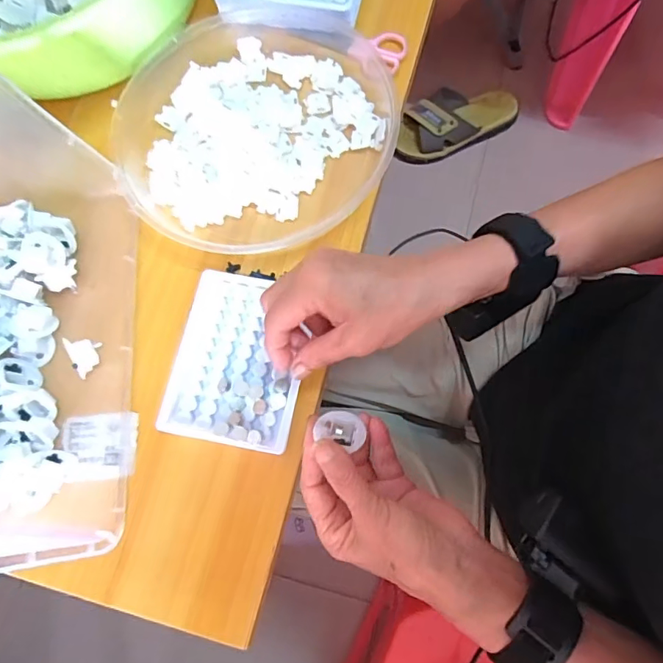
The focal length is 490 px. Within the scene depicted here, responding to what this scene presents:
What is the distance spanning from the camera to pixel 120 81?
18.98 inches

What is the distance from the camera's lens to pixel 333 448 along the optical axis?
0.955 feet

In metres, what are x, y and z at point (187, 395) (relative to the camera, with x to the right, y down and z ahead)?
(-0.107, 0.049, 0.383)

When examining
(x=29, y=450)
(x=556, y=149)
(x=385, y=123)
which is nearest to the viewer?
(x=29, y=450)

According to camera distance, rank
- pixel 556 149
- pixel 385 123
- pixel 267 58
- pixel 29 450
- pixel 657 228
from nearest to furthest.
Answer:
pixel 657 228
pixel 29 450
pixel 385 123
pixel 267 58
pixel 556 149

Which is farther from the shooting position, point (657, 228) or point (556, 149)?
point (556, 149)

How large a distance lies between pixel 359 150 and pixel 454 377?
225 mm

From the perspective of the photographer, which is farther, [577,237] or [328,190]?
[328,190]

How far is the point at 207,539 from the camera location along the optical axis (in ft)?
1.183

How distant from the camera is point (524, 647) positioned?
25.4cm

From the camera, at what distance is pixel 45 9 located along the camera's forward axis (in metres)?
0.418

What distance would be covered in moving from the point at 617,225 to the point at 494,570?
0.225 metres

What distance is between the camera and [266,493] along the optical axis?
361 mm

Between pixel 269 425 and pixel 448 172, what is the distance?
79.8cm

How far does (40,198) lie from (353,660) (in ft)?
2.220

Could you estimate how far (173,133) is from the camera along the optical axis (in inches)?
18.39

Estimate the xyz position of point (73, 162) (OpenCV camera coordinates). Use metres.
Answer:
(-0.211, -0.139, 0.435)

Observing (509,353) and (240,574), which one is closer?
(240,574)

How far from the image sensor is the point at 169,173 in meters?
0.450

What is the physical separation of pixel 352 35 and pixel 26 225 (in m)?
0.318

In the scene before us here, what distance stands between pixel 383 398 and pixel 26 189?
0.361 meters

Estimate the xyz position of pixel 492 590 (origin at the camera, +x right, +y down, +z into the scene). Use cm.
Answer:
(9.1, 14.5, 26.0)

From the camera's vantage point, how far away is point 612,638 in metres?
0.261
